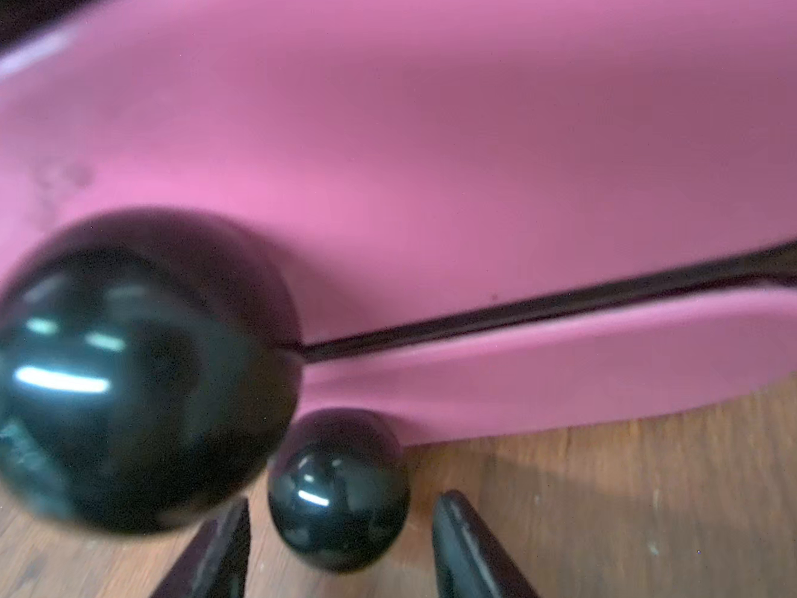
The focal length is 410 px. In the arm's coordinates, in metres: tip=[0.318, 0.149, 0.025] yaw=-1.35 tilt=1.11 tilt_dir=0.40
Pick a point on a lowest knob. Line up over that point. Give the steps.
Lowest knob: pixel (338, 490)
Where the gripper would land: (351, 520)
Error right in the picture ≈ 0.006 m (measured parallel to the ground, though from here the point appears left of the landing spot)
Error up in the picture ≈ 0.002 m
Picture right, in the arm's axes = (cos(yaw), sin(yaw)) = (cos(-1.35), sin(-1.35)) = (0.219, -0.976)
Picture up, in the arm's axes = (-sin(yaw), cos(yaw)) = (0.976, 0.219)
Move = error right * picture right + error up * picture up = 0.006 * (0.219, -0.976) + 0.002 * (0.976, 0.219) = (0.003, -0.005) m
New position = tip + move = (0.318, 0.149) + (0.003, -0.005) = (0.321, 0.144) m
Distance to move = sqrt(0.003^2 + (-0.005)^2) = 0.006 m
Lined up before moving (within 0.02 m)? 0.006 < 0.02, so yes
